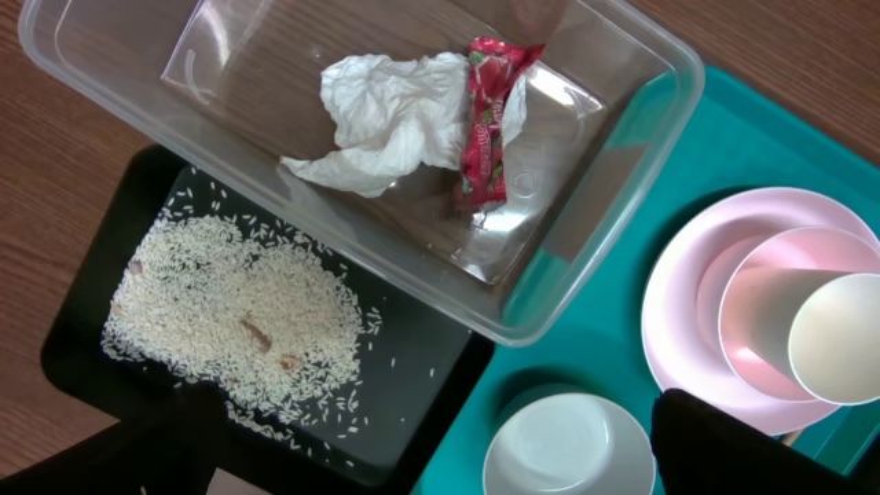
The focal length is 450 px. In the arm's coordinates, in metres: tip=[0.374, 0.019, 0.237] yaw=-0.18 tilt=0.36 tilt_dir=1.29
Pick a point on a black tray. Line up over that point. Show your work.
Black tray: pixel (429, 344)
Going straight down, the gripper lands at: (429, 281)
Offset right in the image ≈ 0.001 m
Offset up in the image ≈ -0.064 m
Image right, in the arm's axes = (cos(yaw), sin(yaw)) = (cos(-0.18), sin(-0.18)) = (0.984, -0.179)
Image up, in the arm's axes = (-sin(yaw), cos(yaw)) = (0.179, 0.984)
Move = offset right * image right + offset up * image up = 0.001 * (0.984, -0.179) + (-0.064) * (0.179, 0.984) = (-0.010, -0.063) m
Goal = tip + move = (0.374, 0.019) + (-0.010, -0.063) = (0.364, -0.044) m
Distance to move = sqrt((-0.010)^2 + (-0.063)^2) = 0.064 m
Lined up already (within 0.02 m)? 0.064 >= 0.02, so no
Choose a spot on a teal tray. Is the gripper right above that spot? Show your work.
Teal tray: pixel (750, 146)
Going straight down, the gripper lands at: (429, 281)
Offset right in the image ≈ 0.239 m
Offset up in the image ≈ 0.089 m
Image right, in the arm's axes = (cos(yaw), sin(yaw)) = (cos(-0.18), sin(-0.18)) = (0.984, -0.179)
Image up, in the arm's axes = (-sin(yaw), cos(yaw)) = (0.179, 0.984)
Move = offset right * image right + offset up * image up = 0.239 * (0.984, -0.179) + 0.089 * (0.179, 0.984) = (0.251, 0.045) m
Goal = tip + move = (0.374, 0.019) + (0.251, 0.045) = (0.625, 0.064) m
Distance to move = sqrt(0.251^2 + 0.045^2) = 0.255 m
Lined up (within 0.02 m)? 0.255 >= 0.02, so no
